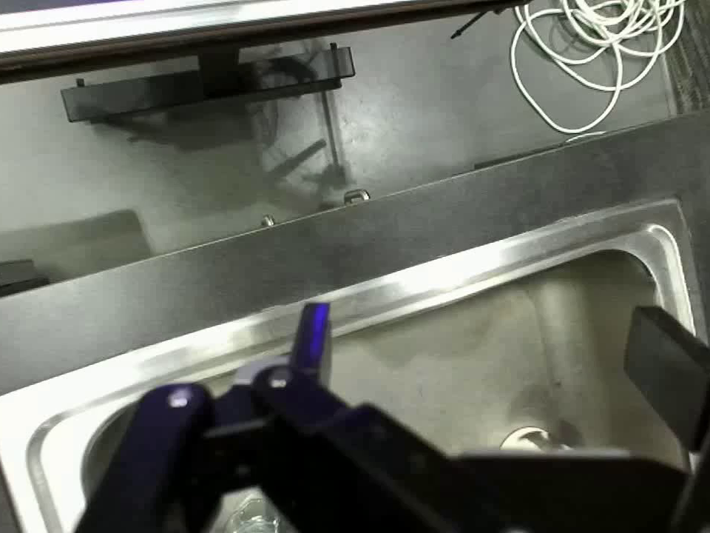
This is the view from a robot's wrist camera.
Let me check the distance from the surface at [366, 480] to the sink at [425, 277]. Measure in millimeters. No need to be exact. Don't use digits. three hundred thirty-three millimetres
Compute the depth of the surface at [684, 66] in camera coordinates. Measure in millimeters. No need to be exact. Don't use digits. one thousand one hundred ninety millimetres
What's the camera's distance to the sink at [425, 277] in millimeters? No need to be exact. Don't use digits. four hundred ten millimetres
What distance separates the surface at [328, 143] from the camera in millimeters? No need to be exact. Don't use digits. nine hundred eighty millimetres
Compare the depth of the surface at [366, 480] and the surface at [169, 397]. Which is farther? the surface at [169, 397]
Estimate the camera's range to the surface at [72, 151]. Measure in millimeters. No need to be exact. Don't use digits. eight hundred eighty-two millimetres
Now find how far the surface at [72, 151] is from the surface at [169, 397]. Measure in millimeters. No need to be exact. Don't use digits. nine hundred three millimetres
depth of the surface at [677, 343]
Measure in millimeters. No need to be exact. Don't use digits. one hundred thirty-two millimetres
